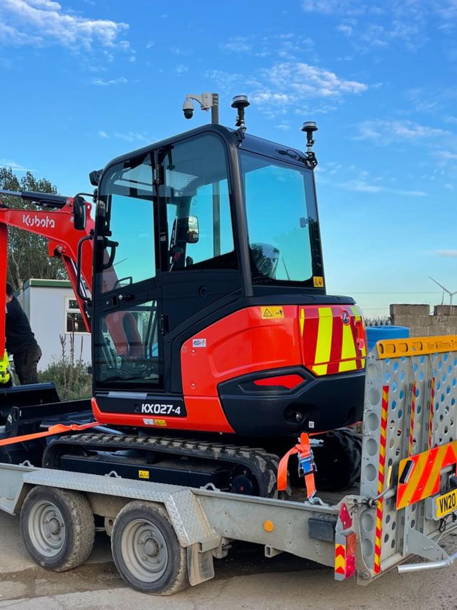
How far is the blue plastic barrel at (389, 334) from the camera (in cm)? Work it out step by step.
Edges: (366, 339), (409, 334)
True size ≈ 37.8 cm
Size in pixels = √((409 − 366)² + (339 − 334)²) = 43 px
Focal length ≈ 650 px
Distance = focal length × true size / size in pixels = 650 × 37.8 / 43 = 571.4 cm
